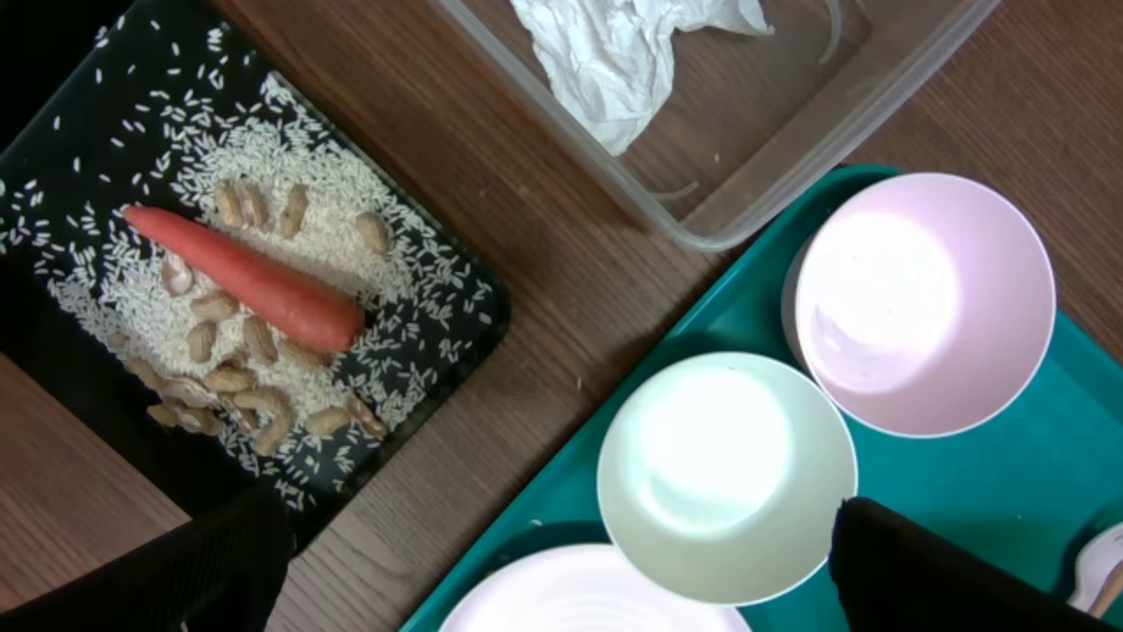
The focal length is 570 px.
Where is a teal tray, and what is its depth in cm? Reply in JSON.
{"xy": [1011, 485], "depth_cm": 30.7}
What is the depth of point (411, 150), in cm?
29.7
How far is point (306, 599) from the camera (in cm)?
31.6
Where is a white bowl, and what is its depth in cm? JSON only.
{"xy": [727, 471], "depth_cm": 29.6}
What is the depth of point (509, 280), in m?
0.302
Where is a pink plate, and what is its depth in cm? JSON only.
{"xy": [571, 588], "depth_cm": 30.6}
